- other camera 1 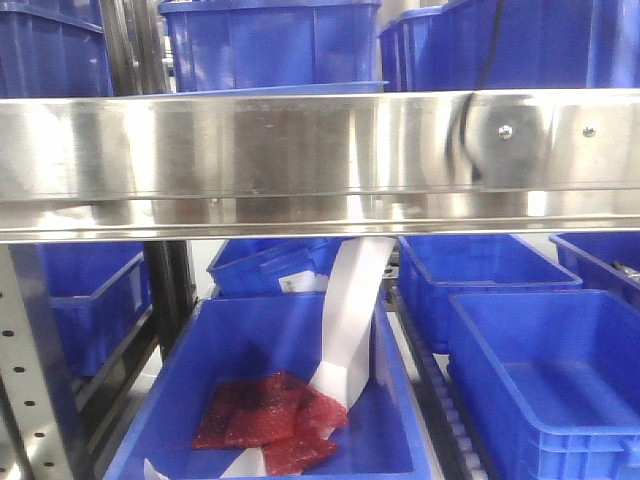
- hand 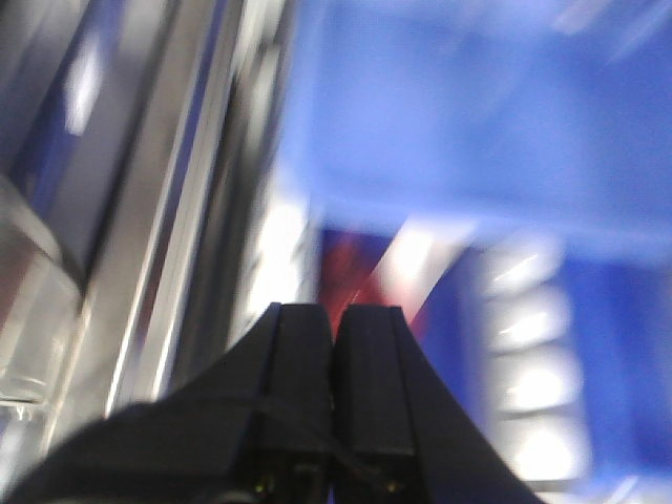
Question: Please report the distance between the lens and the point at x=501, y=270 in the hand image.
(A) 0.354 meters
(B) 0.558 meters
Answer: (A) 0.354 meters

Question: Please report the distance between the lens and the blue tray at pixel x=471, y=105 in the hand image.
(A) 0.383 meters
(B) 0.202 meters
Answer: (A) 0.383 meters

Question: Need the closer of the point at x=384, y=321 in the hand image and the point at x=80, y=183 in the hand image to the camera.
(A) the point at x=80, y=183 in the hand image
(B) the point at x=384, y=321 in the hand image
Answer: (B) the point at x=384, y=321 in the hand image

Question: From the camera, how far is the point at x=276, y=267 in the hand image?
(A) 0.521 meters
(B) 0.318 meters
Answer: (B) 0.318 meters

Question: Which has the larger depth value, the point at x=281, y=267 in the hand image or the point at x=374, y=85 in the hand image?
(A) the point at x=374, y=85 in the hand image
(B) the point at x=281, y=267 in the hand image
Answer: (A) the point at x=374, y=85 in the hand image

